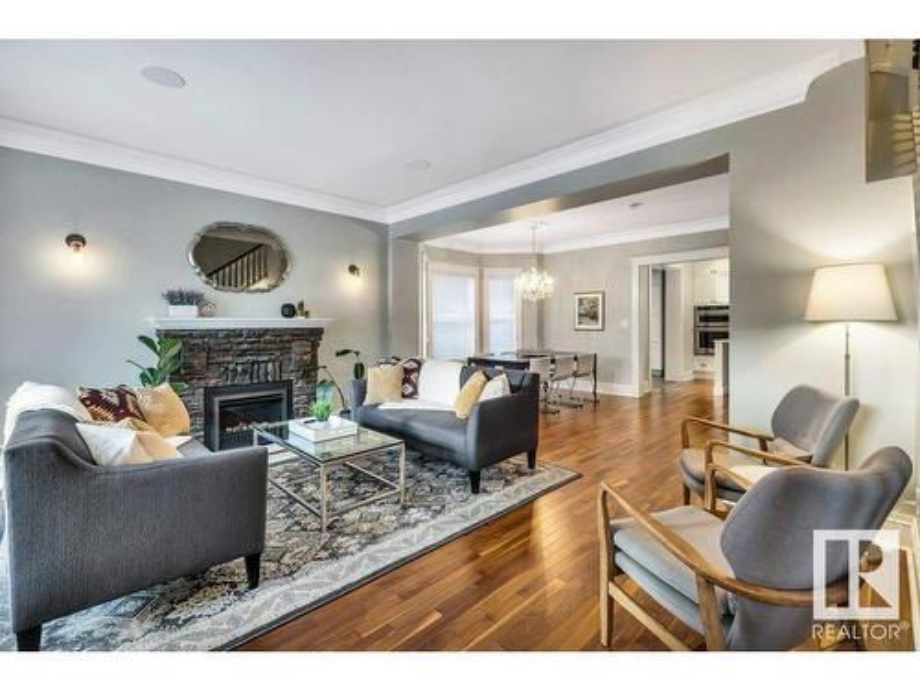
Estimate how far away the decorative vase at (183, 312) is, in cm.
414.8
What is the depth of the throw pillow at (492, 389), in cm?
350.5
